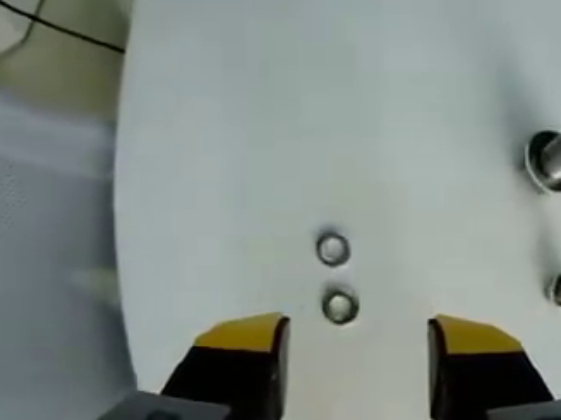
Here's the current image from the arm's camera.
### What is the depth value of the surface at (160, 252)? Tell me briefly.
Roughly 20.9 centimetres.

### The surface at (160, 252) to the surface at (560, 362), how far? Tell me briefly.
Estimated: 23.4 centimetres.

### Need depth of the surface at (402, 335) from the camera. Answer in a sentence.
It's roughly 16.8 centimetres from the lens.

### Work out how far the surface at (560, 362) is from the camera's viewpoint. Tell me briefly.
Estimated at 14.1 centimetres.

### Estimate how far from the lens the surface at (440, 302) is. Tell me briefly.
16.6 centimetres or so.

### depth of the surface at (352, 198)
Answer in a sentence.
It's roughly 18.8 centimetres from the lens.

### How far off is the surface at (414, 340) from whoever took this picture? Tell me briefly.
16.6 centimetres or so.

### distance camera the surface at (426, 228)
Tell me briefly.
17.5 centimetres, roughly.

